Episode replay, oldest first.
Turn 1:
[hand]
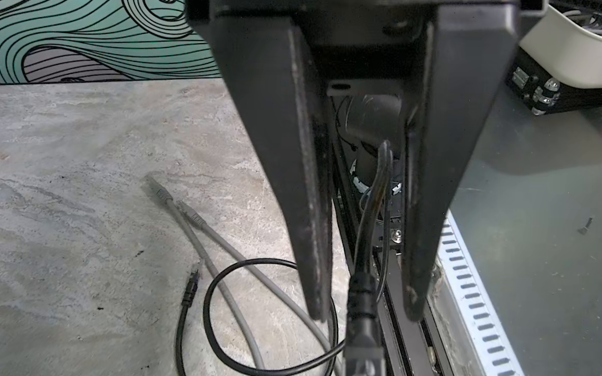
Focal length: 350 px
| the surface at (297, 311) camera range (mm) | 355 |
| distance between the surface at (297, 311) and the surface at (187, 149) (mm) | 264 |
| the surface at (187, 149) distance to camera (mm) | 502 |
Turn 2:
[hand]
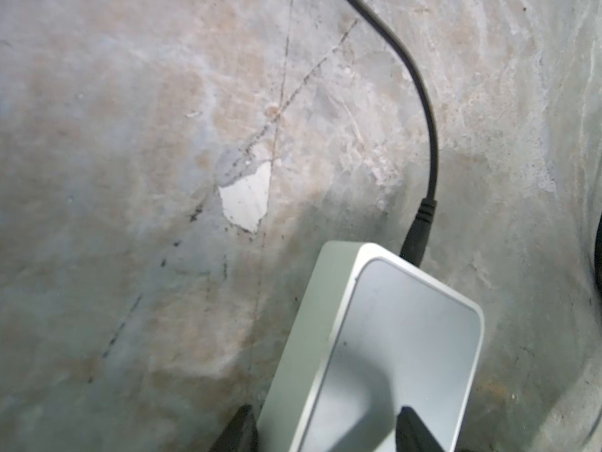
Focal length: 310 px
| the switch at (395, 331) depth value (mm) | 93 |
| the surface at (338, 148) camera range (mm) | 113 |
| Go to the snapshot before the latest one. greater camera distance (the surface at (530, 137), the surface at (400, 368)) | surface at (530, 137) |
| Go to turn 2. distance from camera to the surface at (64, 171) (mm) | 80 |
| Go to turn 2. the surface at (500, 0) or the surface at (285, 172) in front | surface at (285, 172) |
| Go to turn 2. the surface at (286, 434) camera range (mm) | 84 |
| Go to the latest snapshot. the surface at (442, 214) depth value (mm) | 137 |
